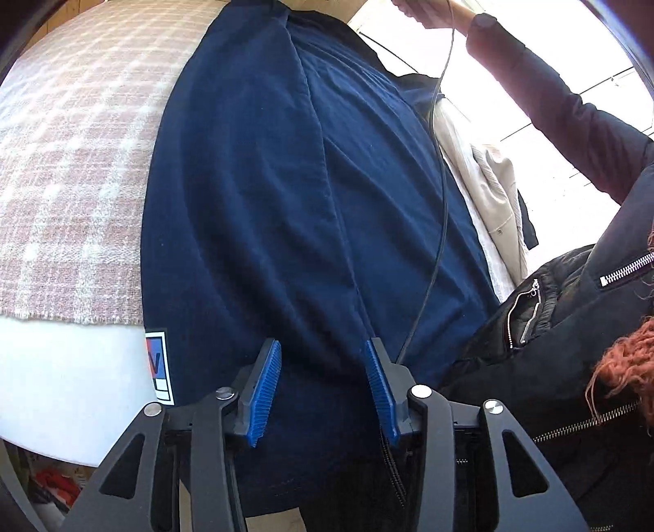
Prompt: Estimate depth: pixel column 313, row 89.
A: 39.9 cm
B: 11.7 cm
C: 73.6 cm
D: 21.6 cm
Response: D: 21.6 cm

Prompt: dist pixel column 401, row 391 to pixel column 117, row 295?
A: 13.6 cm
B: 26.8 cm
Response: A: 13.6 cm

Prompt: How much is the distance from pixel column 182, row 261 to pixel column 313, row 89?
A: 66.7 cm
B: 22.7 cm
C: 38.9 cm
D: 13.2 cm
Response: B: 22.7 cm

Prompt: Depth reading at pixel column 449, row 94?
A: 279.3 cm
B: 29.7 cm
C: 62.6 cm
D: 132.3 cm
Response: C: 62.6 cm

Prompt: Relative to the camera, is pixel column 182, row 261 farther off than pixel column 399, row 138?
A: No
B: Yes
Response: A: No

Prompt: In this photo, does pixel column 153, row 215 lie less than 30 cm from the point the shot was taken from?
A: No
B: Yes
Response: B: Yes

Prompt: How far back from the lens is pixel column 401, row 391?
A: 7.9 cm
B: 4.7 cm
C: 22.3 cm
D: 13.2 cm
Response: A: 7.9 cm

